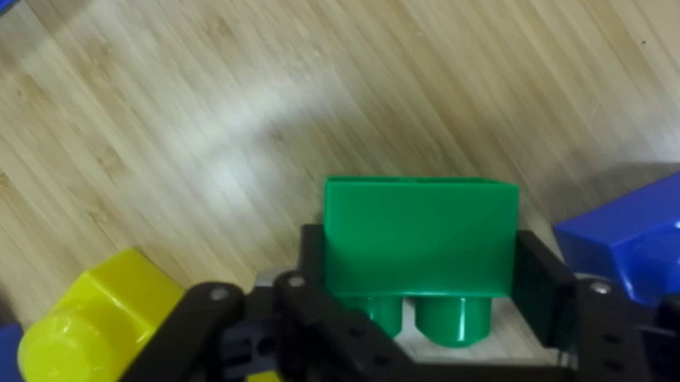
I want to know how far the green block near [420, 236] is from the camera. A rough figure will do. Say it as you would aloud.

fifteen centimetres

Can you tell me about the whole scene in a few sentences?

The camera looks down at a light wooden surface with colorful plastic building blocks on it. A black gripper at the bottom has a green block between its fingers. There is a yellow block to the lower left, a blue one at the right edge, and bits of blue at the left edge.

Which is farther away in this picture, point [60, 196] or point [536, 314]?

point [60, 196]

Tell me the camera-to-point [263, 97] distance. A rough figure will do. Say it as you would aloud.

nineteen centimetres

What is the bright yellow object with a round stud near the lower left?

A yellow toy building block.

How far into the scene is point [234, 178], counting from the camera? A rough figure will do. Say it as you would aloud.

nineteen centimetres

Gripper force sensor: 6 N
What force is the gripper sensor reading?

6 N

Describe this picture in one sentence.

A black robotic gripper holds a green toy block above a wooden surface, with yellow and blue blocks nearby.

